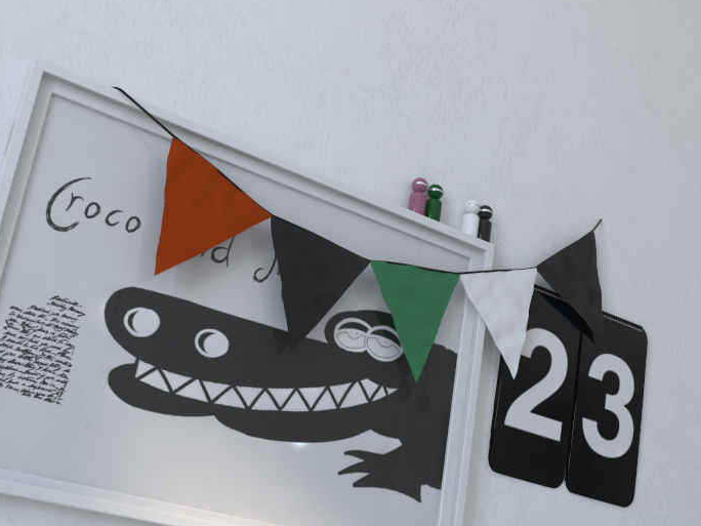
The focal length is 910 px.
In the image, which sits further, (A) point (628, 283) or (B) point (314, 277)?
(A) point (628, 283)

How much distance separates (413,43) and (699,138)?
66 cm

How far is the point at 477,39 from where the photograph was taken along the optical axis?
150 cm

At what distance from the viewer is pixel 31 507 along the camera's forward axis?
967mm

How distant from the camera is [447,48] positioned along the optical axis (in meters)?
1.46

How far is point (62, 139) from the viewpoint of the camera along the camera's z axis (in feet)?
3.47

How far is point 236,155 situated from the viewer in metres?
1.18

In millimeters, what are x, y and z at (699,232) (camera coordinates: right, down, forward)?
(635, -54, 1704)

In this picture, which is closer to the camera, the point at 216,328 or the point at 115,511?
the point at 115,511

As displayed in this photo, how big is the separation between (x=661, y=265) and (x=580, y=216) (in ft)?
0.66

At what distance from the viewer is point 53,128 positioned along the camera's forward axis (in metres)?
1.05

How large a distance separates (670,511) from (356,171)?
0.78 meters

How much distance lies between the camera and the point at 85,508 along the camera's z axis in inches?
38.2

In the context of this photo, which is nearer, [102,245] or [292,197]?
[102,245]

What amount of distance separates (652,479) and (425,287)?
0.55 m

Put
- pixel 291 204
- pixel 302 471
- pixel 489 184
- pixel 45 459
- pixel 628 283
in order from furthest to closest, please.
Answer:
pixel 628 283 > pixel 489 184 > pixel 291 204 > pixel 302 471 > pixel 45 459

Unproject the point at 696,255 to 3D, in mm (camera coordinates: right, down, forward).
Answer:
(624, -11, 1685)

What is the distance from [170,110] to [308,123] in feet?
0.68

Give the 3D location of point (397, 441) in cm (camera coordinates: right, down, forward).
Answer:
(6, 24, 122)

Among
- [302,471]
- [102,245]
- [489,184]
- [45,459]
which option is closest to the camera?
[45,459]

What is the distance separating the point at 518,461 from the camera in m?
1.35

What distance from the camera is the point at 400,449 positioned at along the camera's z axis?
1.22 metres

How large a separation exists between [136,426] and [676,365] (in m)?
0.99
